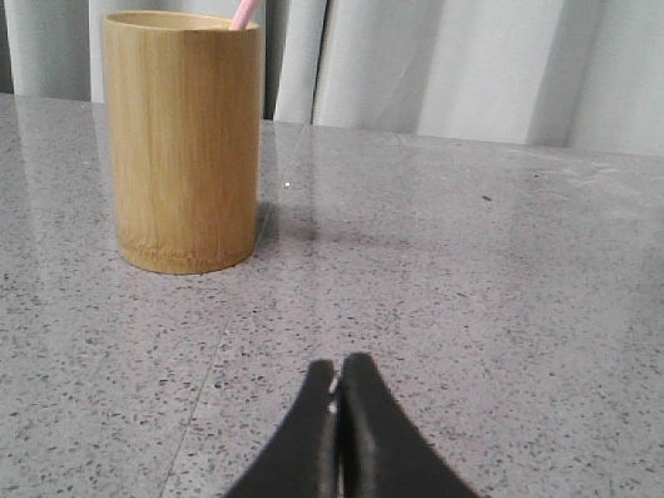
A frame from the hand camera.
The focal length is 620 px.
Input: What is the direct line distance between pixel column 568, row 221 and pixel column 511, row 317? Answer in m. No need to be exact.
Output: 0.17 metres
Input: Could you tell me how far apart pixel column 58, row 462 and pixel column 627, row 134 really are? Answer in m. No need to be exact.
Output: 0.66 metres
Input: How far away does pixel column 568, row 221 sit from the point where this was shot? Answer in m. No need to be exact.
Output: 0.47 metres
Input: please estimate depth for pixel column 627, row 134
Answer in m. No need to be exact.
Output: 0.69 metres
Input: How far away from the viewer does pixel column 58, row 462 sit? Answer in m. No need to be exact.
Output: 0.21 metres
